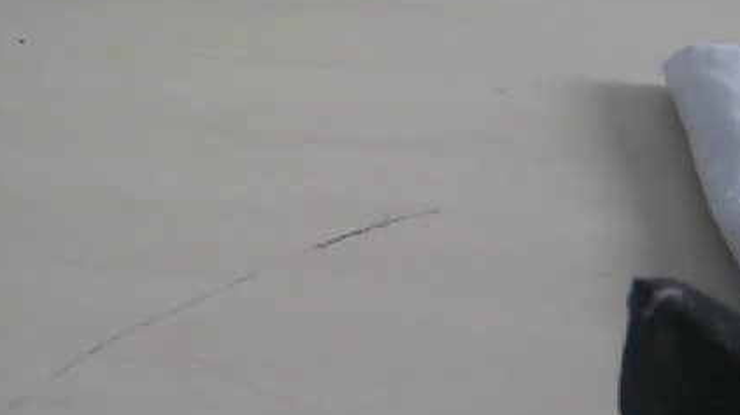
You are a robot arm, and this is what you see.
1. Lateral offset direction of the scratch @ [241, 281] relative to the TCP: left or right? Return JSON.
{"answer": "left"}
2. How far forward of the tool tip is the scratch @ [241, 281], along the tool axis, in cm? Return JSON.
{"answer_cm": 21.3}
